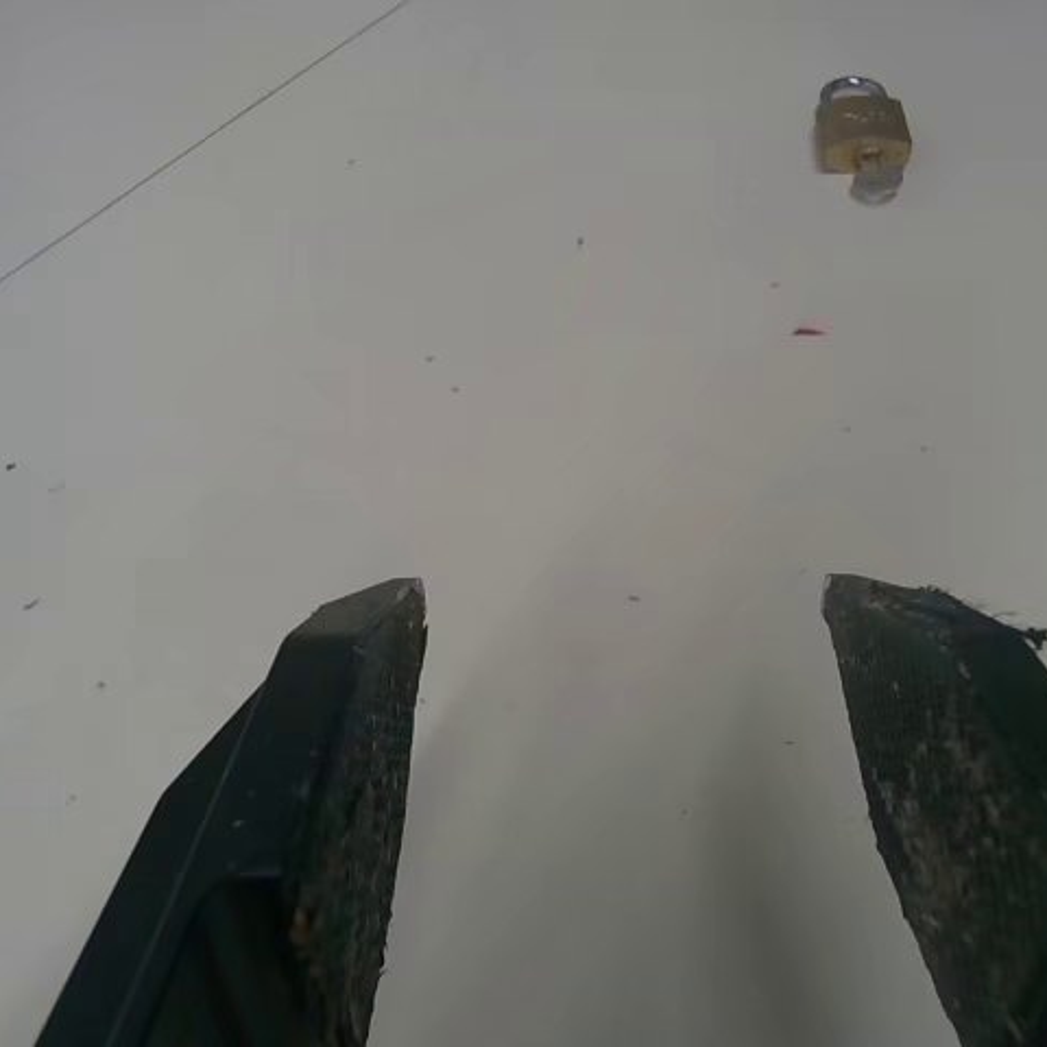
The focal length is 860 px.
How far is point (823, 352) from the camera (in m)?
0.208
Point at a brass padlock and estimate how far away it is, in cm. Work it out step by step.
Location: (862, 125)
Edge pixels: (816, 139), (910, 139)
Apparent size = 910 - 816 = 94 px
True size: about 2.6 cm
Distance = focal length * true size / apparent size = 860 * 2.6 / 94 = 23.8 cm
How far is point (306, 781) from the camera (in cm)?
6.4
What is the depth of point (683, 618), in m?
0.166
